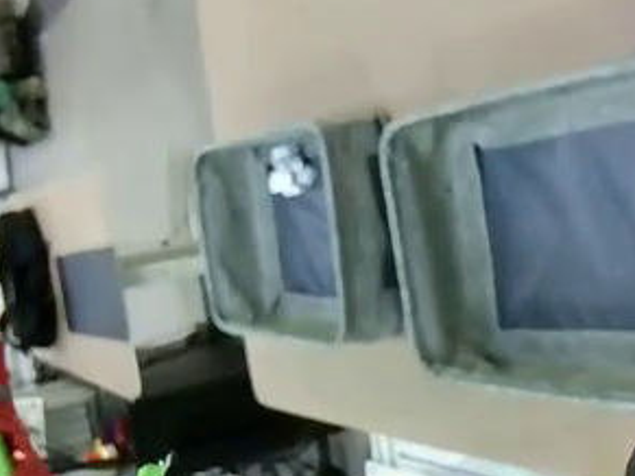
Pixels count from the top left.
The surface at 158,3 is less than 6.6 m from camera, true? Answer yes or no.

yes

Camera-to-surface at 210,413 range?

2.02 m

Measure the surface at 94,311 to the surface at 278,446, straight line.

0.62 m

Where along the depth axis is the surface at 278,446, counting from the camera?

2.14 m

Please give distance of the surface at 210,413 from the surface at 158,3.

2.06 m

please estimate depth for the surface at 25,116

5.03 m

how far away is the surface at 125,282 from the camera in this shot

2.04 m

